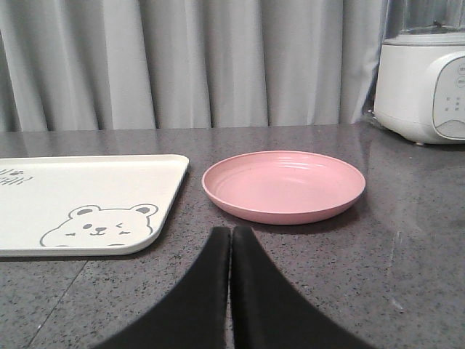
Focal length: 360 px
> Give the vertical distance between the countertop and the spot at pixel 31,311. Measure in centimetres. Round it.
It's 0 cm up.
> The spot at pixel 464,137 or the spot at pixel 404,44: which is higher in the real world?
The spot at pixel 404,44 is higher.
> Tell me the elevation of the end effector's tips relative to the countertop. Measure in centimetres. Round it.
The tips are 13 cm up.
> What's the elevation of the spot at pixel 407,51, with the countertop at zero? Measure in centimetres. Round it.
Its height is 16 cm.
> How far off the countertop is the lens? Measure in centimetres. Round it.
It's 20 cm up.
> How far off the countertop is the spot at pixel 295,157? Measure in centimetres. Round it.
It's 2 cm up.
